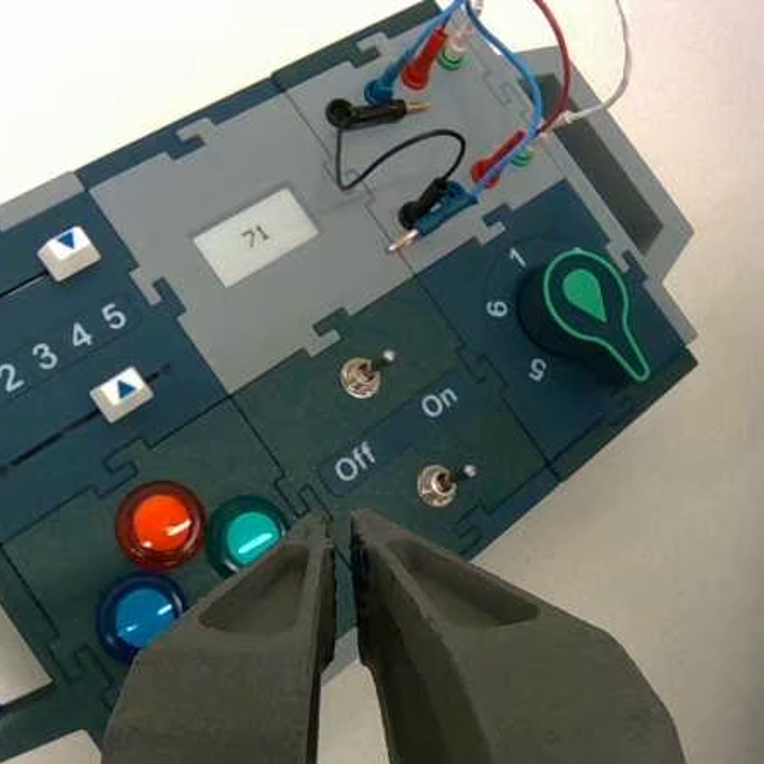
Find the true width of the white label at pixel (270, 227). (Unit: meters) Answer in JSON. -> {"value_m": 0.025}
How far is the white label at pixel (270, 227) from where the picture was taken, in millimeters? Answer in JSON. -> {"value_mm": 314}
